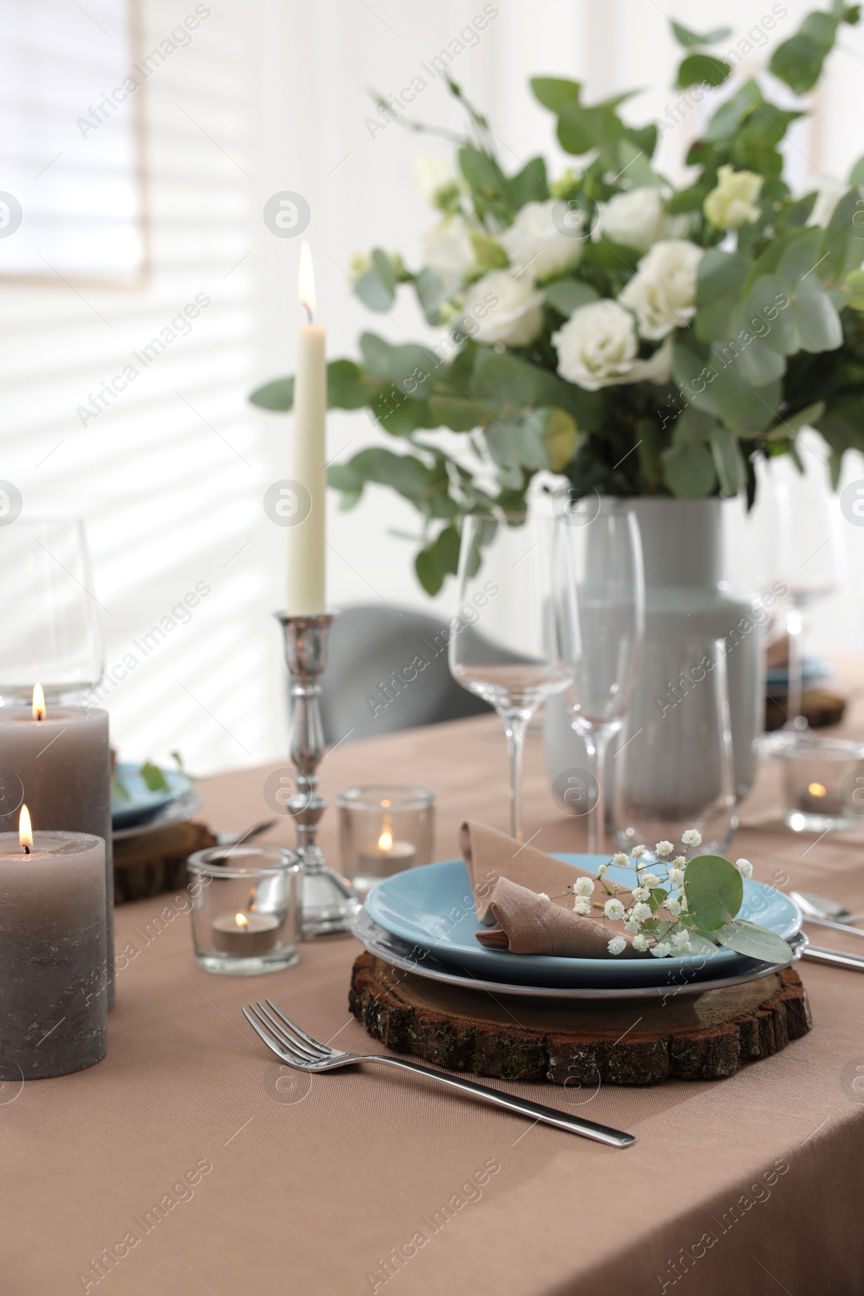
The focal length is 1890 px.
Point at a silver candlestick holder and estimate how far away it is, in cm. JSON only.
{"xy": [307, 757], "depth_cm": 126.5}
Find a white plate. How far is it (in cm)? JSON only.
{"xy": [474, 982], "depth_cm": 99.8}
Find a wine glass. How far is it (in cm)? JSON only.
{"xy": [602, 631], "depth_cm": 128.8}
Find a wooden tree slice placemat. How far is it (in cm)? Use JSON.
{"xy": [578, 1027], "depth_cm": 100.1}
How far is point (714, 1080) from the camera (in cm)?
98.9
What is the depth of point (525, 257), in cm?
143.2
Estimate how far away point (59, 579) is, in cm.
112.3
